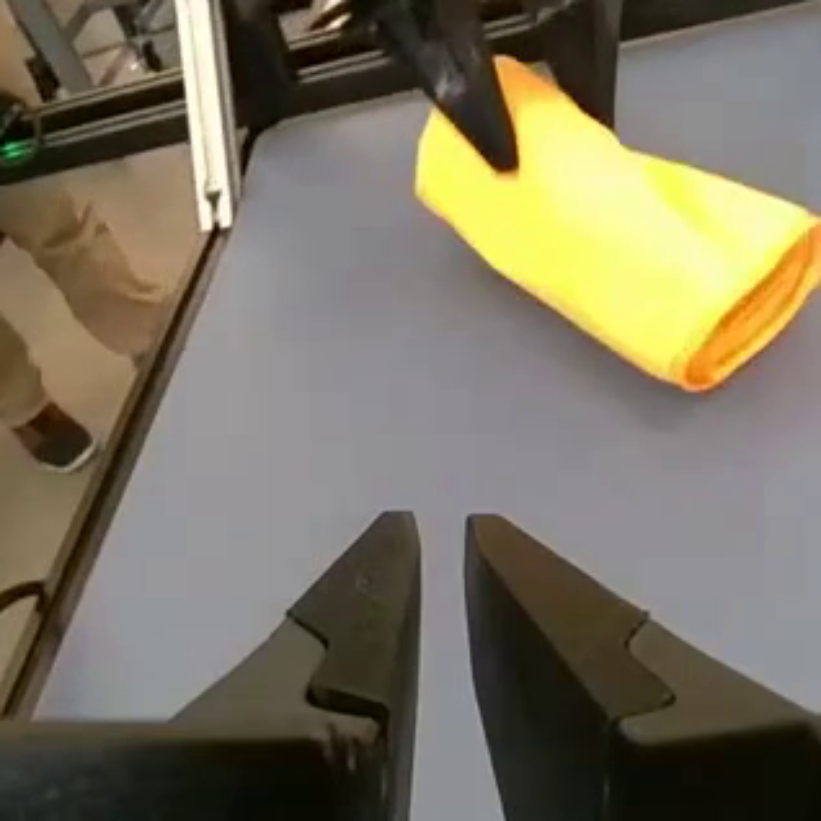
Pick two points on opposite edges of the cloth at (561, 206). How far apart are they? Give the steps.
True size ≈ 14.9 cm
Edges: (421, 135), (787, 322)
Apparent size = √((787 − 421)² + (322 − 135)²) = 411 px
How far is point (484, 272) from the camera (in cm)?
36.4
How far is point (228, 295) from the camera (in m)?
0.42
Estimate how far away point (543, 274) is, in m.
0.29
